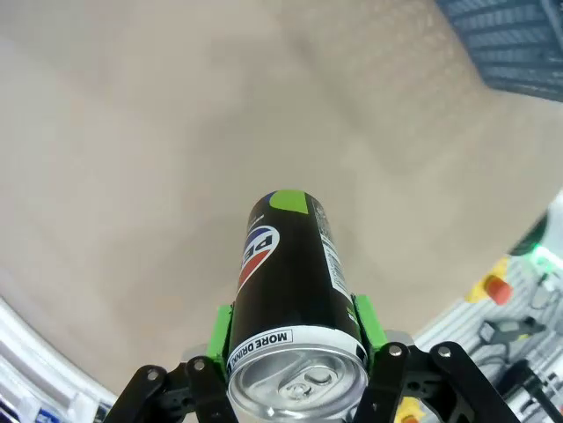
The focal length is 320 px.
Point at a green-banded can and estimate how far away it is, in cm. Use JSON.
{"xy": [296, 359], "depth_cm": 10.3}
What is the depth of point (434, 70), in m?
0.245
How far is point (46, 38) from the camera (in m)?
0.191
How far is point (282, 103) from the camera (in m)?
0.242
